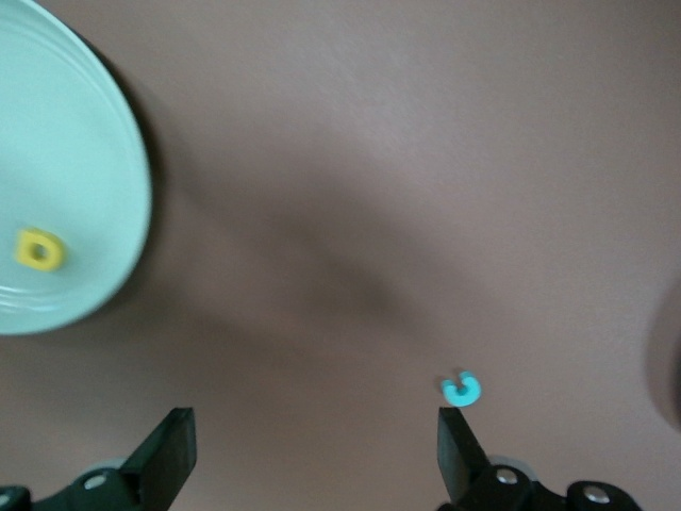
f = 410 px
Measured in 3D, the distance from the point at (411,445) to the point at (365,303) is 12 cm.
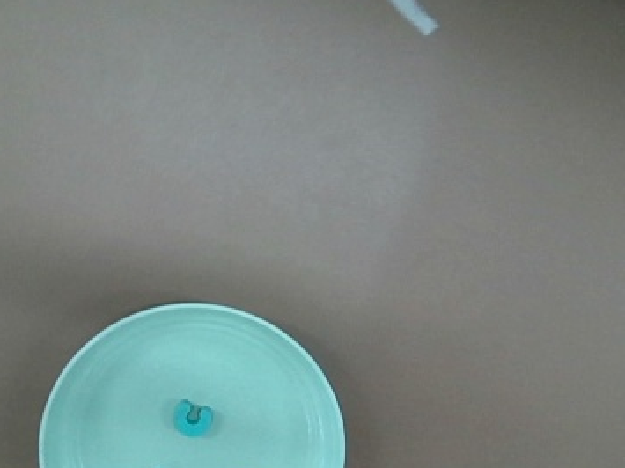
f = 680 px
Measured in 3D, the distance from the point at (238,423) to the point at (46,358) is 14 cm.
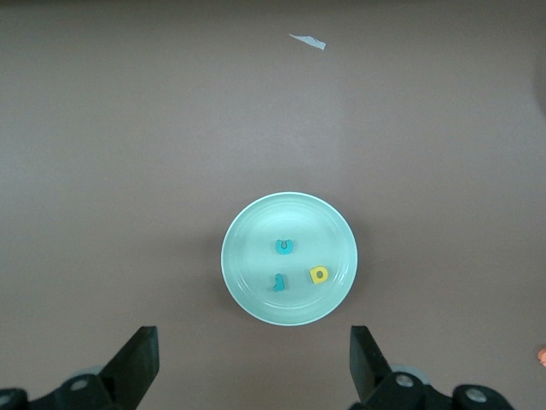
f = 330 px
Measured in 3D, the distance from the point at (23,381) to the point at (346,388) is 51 cm.
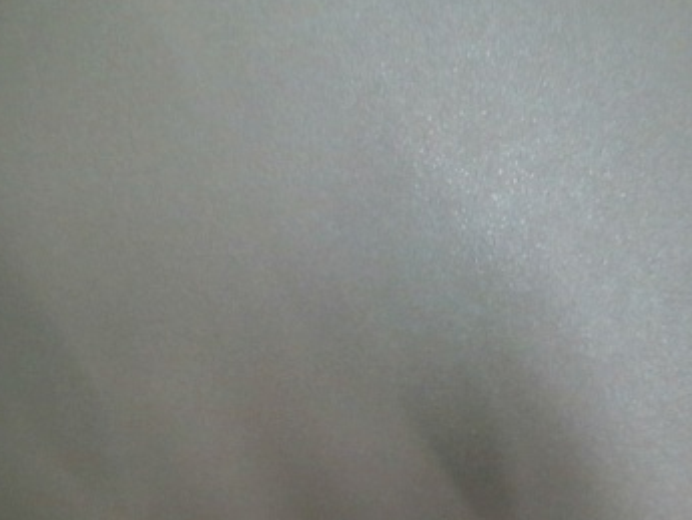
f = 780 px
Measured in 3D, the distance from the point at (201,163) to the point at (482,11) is 8 cm.
